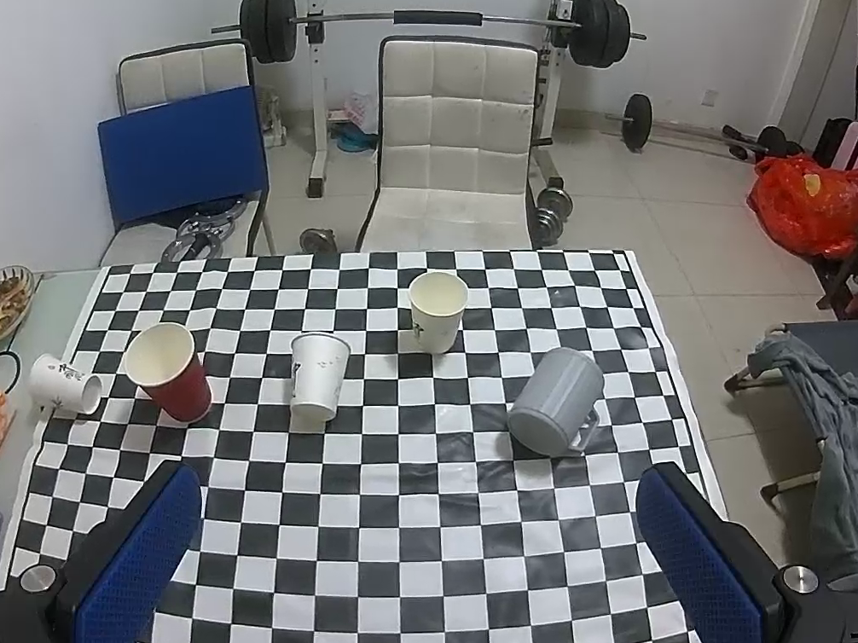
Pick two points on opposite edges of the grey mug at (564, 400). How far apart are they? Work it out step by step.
Real size: about 12.8 cm
Edges: (532, 452), (591, 358)
Size in the image = sqrt((591 - 532)^2 + (452 - 358)^2) = 111 px
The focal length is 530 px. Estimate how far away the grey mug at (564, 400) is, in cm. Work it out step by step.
Depth = focal length * real size / size in the image = 530 * 12.8 / 111 = 61.1 cm
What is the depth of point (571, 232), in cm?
200.1
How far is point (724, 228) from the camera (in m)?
2.087
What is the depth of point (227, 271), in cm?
78.9
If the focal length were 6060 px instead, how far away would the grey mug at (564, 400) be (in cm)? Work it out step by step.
Depth = focal length * real size / size in the image = 6060 * 12.8 / 111 = 698.8 cm
